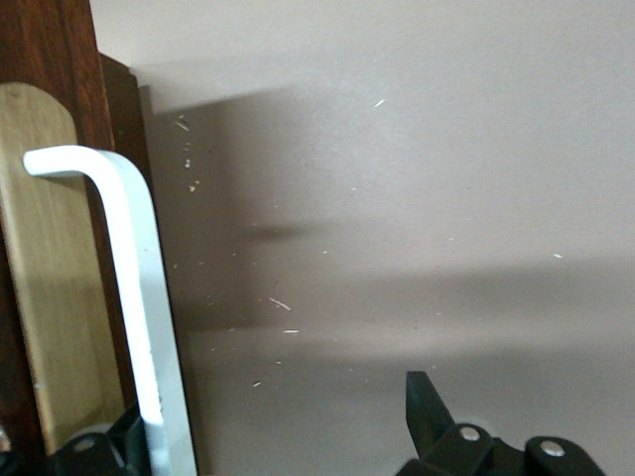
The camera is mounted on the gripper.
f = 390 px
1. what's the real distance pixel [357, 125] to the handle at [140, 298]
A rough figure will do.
The Euclidean distance from pixel [357, 125] to the handle at [140, 298] measures 18 cm.
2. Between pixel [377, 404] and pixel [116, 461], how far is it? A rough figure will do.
A straight line from pixel [116, 461] to pixel [377, 404] would be 21 cm long.
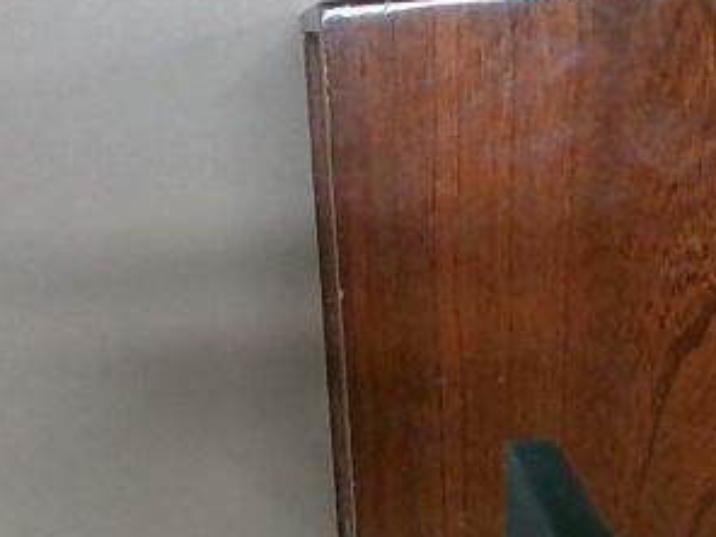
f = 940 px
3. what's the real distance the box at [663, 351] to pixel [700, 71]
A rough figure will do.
The Euclidean distance from the box at [663, 351] to pixel [700, 71] measures 11 cm.
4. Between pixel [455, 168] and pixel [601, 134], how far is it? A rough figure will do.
A straight line from pixel [601, 134] to pixel [455, 168] would be 6 cm long.
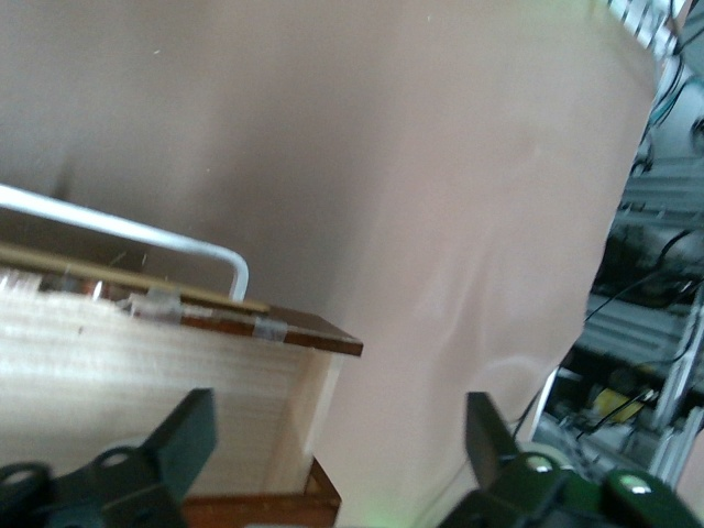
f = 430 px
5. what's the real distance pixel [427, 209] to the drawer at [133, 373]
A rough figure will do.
The Euclidean distance from pixel [427, 209] to the drawer at [133, 373] measures 37 cm.
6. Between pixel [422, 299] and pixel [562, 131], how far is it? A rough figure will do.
A straight line from pixel [562, 131] to pixel [422, 299] would be 32 cm long.
